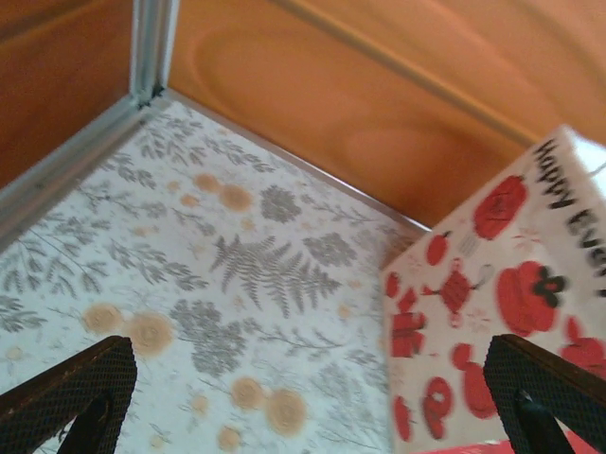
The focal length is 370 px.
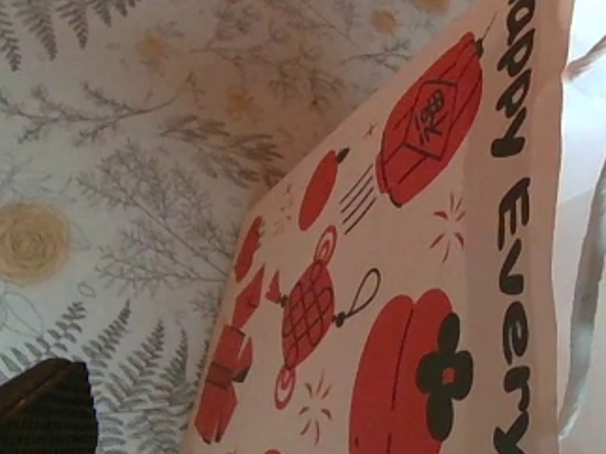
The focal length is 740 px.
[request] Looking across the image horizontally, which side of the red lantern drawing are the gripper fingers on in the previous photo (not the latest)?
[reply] Left.
